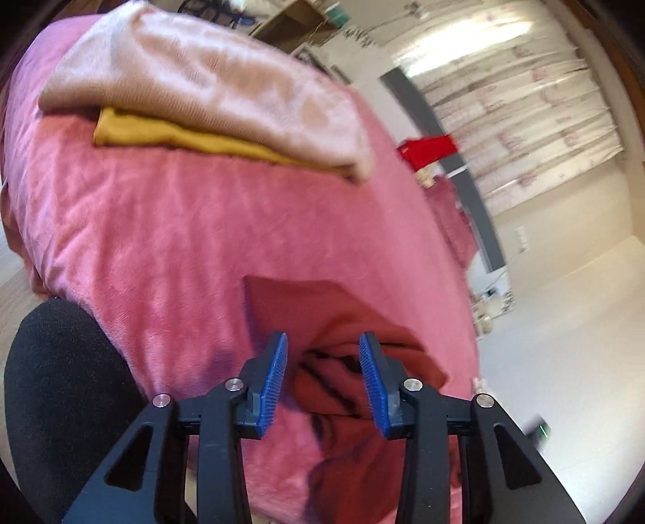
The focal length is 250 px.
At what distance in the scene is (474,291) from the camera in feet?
6.22

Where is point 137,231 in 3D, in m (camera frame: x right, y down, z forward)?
(-0.142, -0.031, 0.153)

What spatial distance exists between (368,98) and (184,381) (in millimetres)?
1990

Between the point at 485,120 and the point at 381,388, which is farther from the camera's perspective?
the point at 485,120

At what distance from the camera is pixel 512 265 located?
5.561 ft

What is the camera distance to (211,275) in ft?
0.64

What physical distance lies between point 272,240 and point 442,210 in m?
1.63

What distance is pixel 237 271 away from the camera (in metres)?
0.21

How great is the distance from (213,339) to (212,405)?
0.12m

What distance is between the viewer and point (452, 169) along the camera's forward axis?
1590 mm

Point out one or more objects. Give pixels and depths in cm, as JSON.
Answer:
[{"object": "pink blanket", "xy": [161, 242], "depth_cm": 16.7}]

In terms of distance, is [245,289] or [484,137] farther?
[484,137]

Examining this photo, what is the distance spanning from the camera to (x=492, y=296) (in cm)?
176.7

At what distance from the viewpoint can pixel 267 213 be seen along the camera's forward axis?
0.883ft

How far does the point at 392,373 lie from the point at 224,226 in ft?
0.65

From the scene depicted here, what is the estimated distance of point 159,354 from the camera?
0.459 ft

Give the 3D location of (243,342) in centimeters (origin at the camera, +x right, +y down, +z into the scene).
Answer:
(-6.4, 5.8, 19.3)
